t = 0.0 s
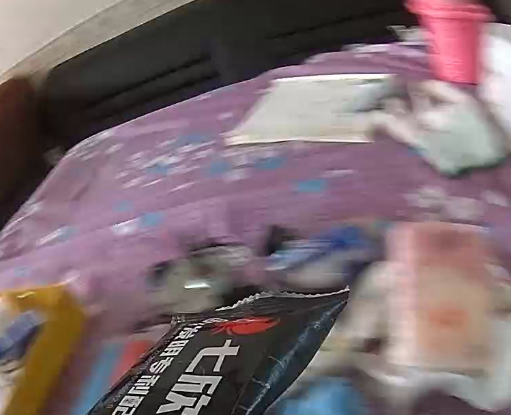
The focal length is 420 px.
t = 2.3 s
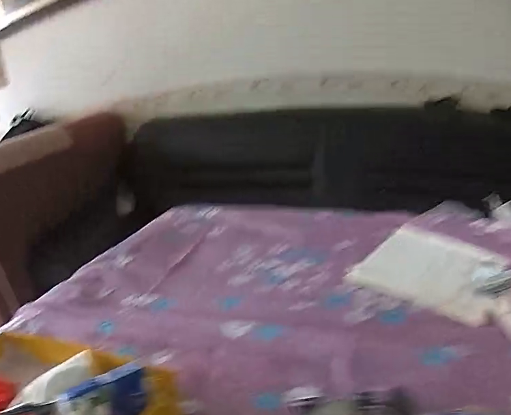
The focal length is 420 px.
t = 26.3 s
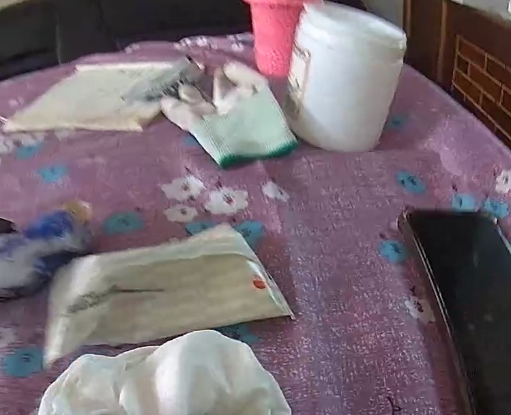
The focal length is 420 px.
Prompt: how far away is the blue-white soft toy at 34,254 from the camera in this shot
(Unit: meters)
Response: Roughly 0.200 metres.

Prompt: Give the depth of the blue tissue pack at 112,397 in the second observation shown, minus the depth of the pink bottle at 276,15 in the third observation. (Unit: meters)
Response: -0.155 metres.

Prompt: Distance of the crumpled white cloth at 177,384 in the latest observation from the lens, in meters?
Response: Roughly 0.108 metres.

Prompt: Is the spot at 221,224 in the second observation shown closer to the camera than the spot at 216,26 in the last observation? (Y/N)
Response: Y.

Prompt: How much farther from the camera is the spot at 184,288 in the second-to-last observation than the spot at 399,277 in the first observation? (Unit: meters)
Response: 0.317 metres.

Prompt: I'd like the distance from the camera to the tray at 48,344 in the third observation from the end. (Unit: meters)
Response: Roughly 0.303 metres.

